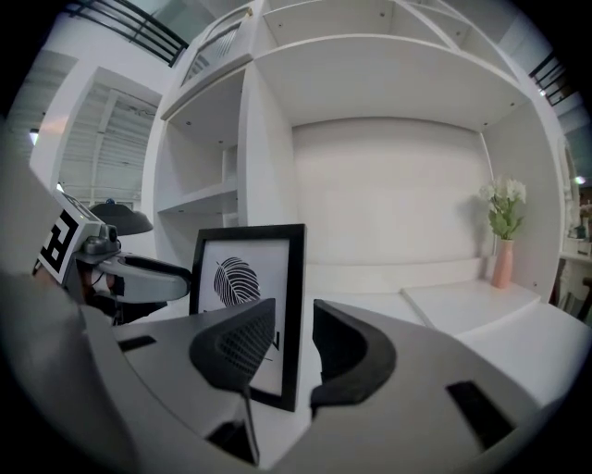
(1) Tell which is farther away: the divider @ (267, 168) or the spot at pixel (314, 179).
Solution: spot at pixel (314, 179)
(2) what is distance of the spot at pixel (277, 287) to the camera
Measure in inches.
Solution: 4.9
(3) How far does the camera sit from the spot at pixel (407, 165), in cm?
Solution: 30.4
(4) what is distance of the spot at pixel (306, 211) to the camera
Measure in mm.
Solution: 399
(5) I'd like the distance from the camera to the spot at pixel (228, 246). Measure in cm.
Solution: 14.5
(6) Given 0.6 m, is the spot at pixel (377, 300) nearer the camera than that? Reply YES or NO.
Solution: YES.
